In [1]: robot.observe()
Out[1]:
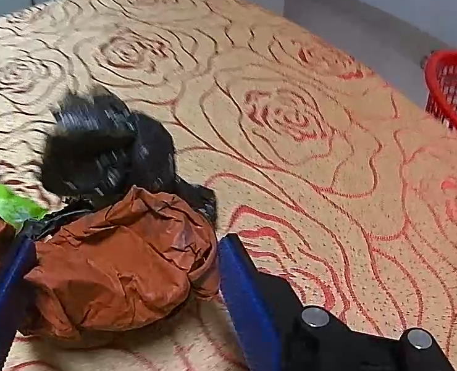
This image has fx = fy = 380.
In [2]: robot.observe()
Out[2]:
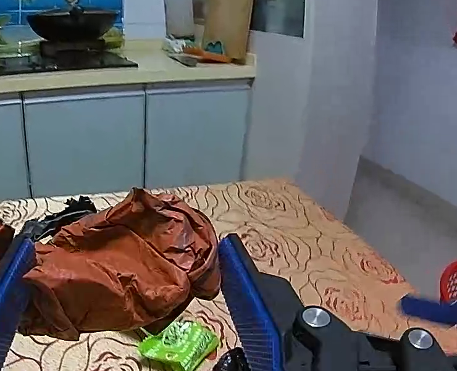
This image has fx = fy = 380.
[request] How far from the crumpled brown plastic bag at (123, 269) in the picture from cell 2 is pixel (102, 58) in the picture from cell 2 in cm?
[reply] 119.0
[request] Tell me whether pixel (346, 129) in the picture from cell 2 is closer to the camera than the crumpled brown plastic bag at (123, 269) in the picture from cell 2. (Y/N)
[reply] N
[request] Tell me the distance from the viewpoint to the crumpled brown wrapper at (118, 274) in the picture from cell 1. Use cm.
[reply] 10.6
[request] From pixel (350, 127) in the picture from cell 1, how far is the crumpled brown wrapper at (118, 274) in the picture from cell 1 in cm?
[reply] 19.7
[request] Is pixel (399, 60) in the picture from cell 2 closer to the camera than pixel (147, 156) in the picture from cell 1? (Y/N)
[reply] N
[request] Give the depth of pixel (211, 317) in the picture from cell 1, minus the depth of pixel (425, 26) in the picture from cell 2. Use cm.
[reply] -180.5
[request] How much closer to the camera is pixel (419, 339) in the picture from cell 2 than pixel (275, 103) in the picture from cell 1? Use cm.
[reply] 18.9
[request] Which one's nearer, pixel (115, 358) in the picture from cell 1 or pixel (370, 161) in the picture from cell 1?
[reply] pixel (115, 358) in the picture from cell 1
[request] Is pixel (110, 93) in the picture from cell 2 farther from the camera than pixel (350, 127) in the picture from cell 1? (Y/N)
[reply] Y
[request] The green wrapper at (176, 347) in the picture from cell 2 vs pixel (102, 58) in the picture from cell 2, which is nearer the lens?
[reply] green wrapper at (176, 347) in the picture from cell 2
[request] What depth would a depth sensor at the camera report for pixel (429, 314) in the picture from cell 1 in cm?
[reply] 16.2
